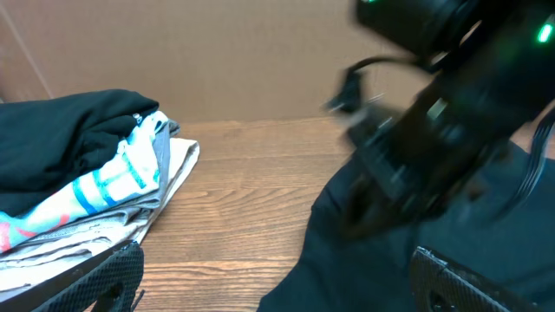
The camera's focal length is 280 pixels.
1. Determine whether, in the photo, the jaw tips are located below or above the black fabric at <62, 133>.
below
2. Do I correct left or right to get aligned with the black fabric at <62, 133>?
left
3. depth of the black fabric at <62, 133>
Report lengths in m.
0.318 meters
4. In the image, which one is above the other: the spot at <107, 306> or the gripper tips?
the gripper tips
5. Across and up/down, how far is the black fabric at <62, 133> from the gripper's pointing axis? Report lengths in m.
left 0.246 meters, down 0.043 meters
